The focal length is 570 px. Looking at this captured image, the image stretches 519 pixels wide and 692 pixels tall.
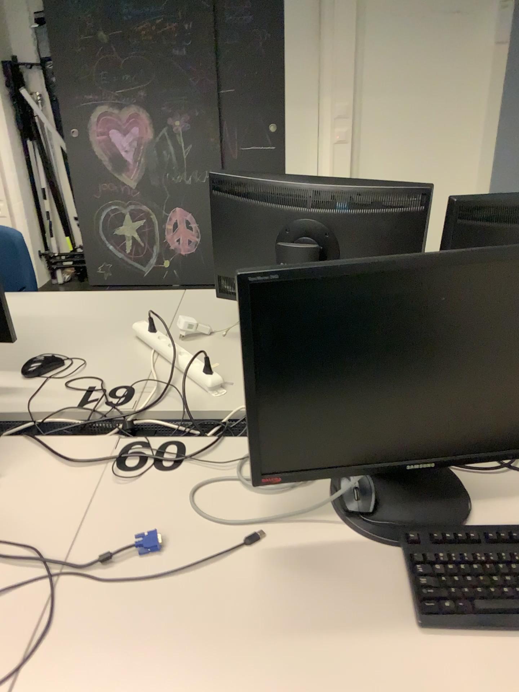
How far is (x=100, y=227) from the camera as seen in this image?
406 centimetres

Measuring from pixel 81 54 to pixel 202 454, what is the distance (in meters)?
3.27

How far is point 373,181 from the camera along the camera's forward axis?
53.5 inches

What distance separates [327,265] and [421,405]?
0.95 feet

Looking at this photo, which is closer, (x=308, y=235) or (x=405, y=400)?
(x=405, y=400)

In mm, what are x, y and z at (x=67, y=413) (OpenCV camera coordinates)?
(-458, 180, 1379)

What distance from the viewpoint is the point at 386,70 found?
3496 mm

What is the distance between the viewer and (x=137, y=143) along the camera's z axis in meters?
3.76

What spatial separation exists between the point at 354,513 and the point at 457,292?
43 centimetres

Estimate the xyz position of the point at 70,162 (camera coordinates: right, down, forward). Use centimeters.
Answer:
(-130, -122, 398)

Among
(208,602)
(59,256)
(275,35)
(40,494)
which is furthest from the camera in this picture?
(59,256)

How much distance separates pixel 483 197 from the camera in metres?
1.35

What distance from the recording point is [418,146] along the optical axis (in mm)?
3654

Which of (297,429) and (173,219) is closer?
(297,429)

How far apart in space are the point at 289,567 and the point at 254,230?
851mm

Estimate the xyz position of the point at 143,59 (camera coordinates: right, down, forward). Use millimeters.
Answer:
(-711, -1724, 3549)

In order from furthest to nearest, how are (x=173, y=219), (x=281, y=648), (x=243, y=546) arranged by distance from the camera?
(x=173, y=219), (x=243, y=546), (x=281, y=648)

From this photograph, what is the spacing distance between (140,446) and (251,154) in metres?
2.98

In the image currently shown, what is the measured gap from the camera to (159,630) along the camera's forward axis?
82 cm

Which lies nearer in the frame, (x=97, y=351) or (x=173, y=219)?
(x=97, y=351)

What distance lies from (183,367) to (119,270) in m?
2.84

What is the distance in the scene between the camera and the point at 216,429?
1.30 m

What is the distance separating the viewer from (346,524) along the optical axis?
100 centimetres
